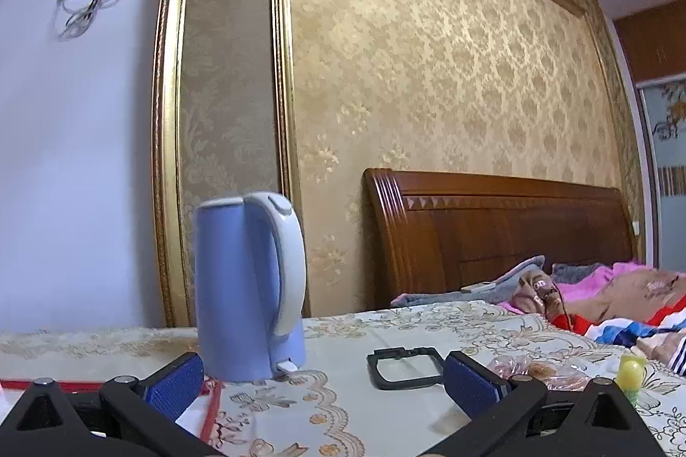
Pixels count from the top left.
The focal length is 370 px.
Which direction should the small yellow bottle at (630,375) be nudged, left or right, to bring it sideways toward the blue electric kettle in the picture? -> left
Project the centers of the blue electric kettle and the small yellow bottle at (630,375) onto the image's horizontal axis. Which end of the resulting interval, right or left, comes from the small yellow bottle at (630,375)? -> right
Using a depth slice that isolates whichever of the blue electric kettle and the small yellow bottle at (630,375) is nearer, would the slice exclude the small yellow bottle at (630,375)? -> no
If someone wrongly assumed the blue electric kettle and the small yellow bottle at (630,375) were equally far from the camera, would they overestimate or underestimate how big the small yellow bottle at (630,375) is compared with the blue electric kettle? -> overestimate
